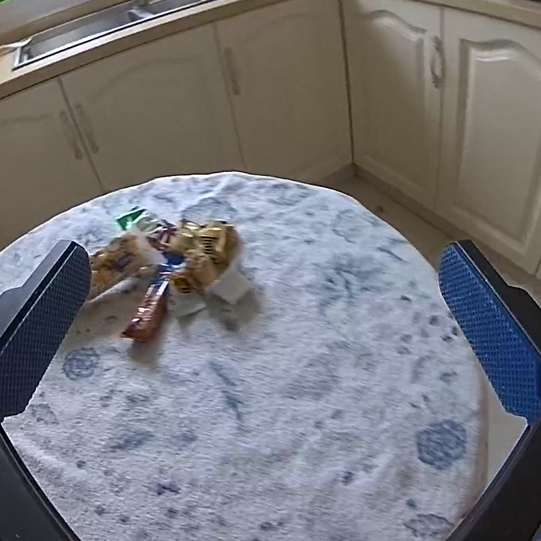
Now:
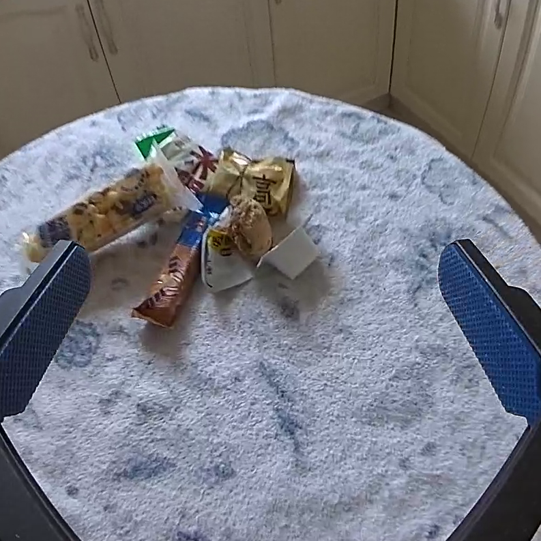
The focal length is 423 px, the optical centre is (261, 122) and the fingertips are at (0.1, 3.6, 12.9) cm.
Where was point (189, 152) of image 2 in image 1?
[157, 224]
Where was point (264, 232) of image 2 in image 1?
[209, 274]
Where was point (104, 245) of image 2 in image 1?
[98, 294]
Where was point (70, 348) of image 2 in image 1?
[77, 366]
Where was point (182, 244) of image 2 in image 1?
[153, 287]
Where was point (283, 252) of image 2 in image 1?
[223, 286]
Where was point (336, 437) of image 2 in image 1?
[267, 408]
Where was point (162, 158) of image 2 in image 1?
[136, 229]
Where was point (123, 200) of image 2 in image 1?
[109, 260]
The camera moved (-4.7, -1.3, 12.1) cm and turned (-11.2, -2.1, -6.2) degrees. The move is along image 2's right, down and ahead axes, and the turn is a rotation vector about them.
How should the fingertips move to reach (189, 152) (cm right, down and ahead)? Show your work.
Match in image 1: (157, 224)
Lens distortion: too large to triangulate
Depth ≈ 34.6 cm
Right of the camera = (x - centre x) * depth / focal length = (189 - 261) * 34.6 / 423 = -5.9 cm
Down from the camera = (y - centre y) * depth / focal length = (152 - 122) * 34.6 / 423 = 2.5 cm
Offset = (right, down, depth) - fingertips = (-5.9, 2.5, 34.6) - (0.1, 3.6, 12.9) = (-6.0, -1.1, 21.7) cm
If I closed now, would that point be between the fingertips? no
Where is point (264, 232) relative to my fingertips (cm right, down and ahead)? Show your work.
Match in image 1: (209, 274)
Lens distortion: too large to triangulate
Depth ≈ 28.3 cm
Right of the camera ≈ 0.2 cm
Down from the camera ≈ 7.6 cm
Offset = (right, down, depth) - fingertips = (0.2, 7.6, 28.3) - (0.1, 3.6, 12.9) = (0.1, 4.0, 15.4) cm
If I closed now, would that point be between the fingertips? no
